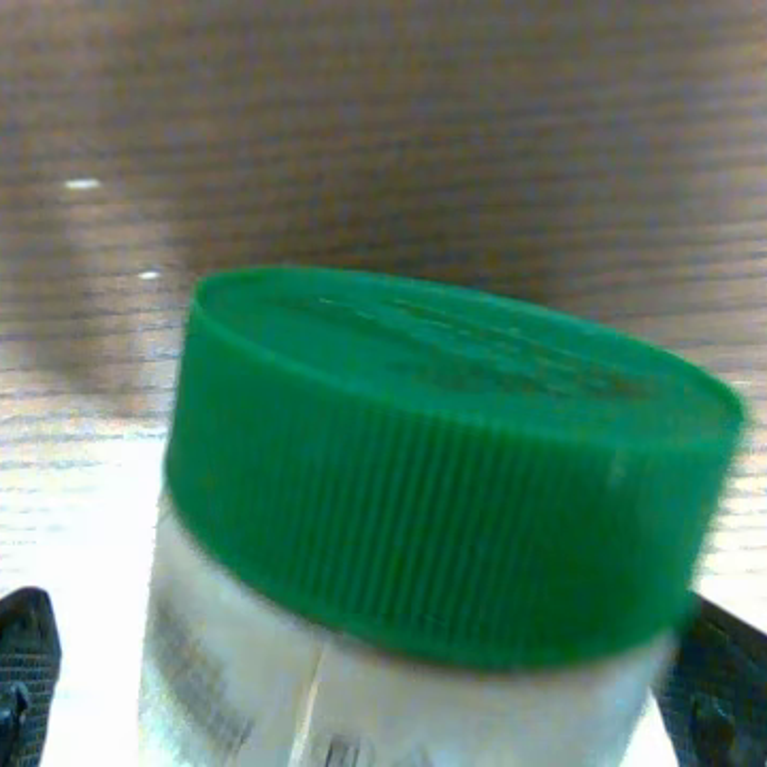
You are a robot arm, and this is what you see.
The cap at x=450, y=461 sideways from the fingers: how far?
1.1 cm right
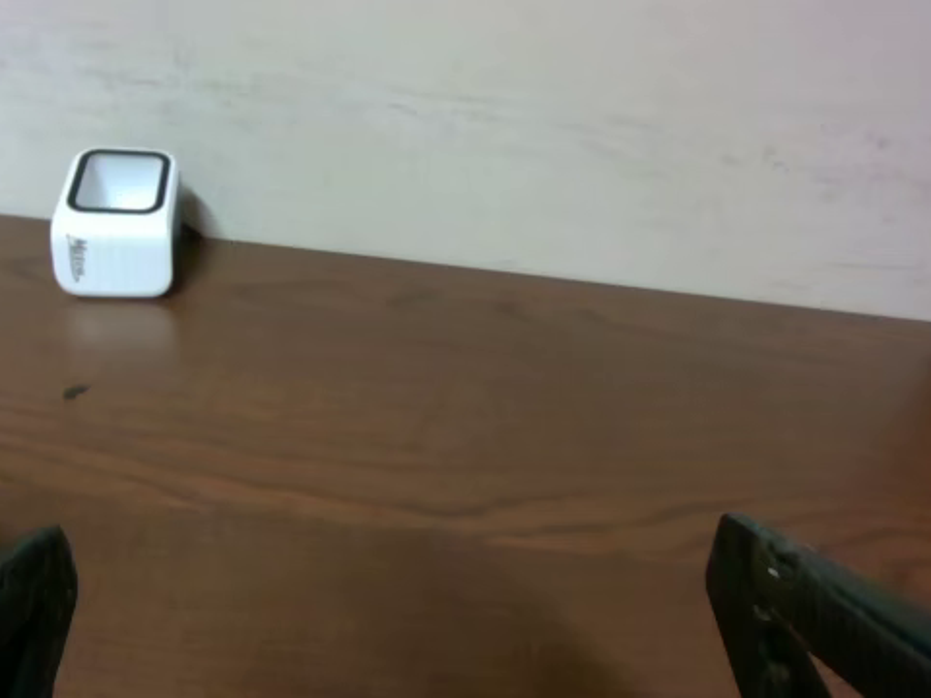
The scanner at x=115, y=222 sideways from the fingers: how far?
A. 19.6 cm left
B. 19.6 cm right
A.
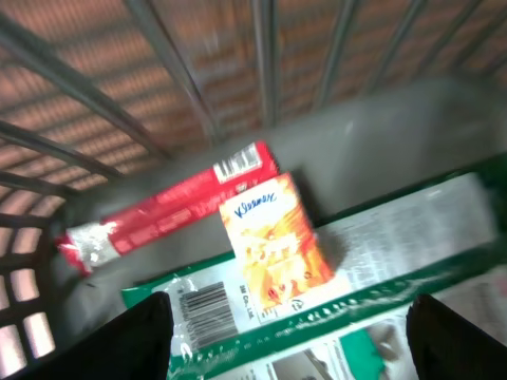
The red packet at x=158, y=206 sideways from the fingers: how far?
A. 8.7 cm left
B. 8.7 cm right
A.
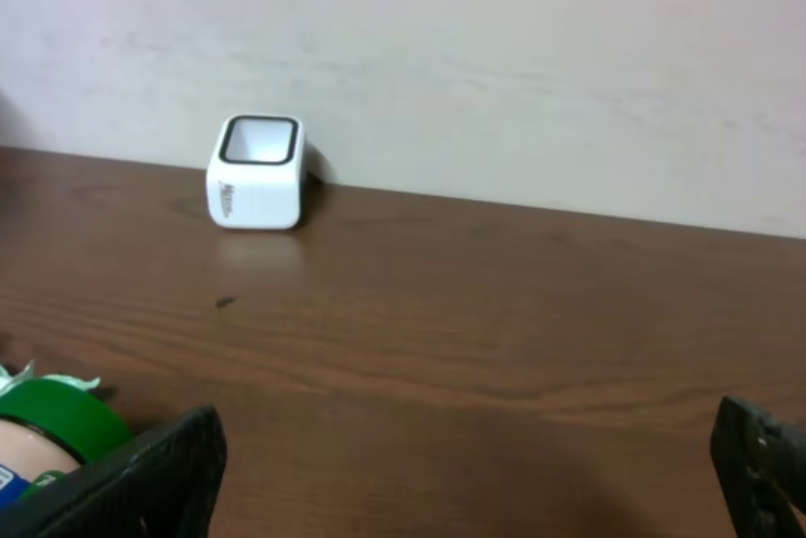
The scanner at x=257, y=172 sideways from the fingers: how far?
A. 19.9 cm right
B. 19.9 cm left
B.
